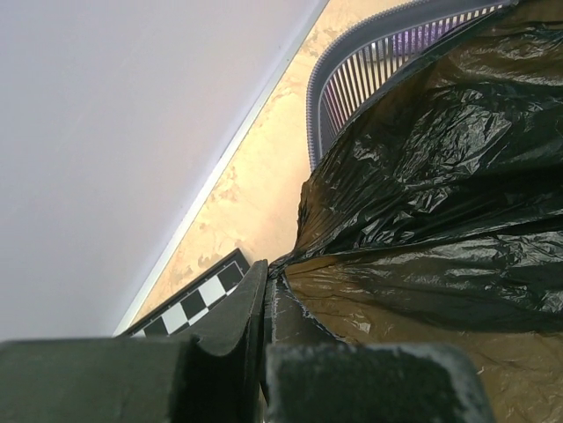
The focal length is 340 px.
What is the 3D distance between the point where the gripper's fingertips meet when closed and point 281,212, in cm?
41.9

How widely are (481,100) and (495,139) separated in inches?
1.06

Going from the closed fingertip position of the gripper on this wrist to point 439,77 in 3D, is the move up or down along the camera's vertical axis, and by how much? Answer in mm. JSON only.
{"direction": "up", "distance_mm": 105}

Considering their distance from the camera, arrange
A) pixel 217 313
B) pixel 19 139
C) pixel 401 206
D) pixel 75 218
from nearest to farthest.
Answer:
pixel 217 313
pixel 401 206
pixel 19 139
pixel 75 218

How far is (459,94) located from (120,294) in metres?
0.57

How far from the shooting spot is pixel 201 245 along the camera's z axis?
1.920 ft

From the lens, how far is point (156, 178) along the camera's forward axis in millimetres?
559

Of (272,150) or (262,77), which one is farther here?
(262,77)

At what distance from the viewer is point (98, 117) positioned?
447 mm

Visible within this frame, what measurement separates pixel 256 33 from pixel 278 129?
18.9 cm

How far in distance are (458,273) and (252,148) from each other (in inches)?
20.19

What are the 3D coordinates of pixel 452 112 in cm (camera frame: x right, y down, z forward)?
(9.5, -5.8, 19.4)

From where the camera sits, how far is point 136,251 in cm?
57.1

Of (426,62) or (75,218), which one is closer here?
(426,62)

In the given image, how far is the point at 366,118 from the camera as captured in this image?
0.645 feet

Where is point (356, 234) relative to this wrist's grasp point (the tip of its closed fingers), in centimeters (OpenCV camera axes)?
(4.4, -1.4, 3.0)

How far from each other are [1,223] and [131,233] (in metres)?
0.18

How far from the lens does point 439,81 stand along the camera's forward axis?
200 millimetres

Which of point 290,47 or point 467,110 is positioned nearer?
point 467,110

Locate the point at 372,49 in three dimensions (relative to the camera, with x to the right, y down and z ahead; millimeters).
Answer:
(72, -138, 286)

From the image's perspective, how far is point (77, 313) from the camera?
0.51 m

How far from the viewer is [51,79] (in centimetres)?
38.7

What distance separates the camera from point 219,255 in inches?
22.31

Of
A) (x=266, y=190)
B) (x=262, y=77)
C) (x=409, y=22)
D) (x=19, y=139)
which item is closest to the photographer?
(x=409, y=22)

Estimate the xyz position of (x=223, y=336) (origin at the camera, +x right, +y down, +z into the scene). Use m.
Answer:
(-0.014, 0.027, 0.075)

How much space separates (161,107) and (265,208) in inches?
8.89

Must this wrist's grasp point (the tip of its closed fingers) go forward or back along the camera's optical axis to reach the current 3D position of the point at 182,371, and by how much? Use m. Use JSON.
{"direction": "back", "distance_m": 0.113}
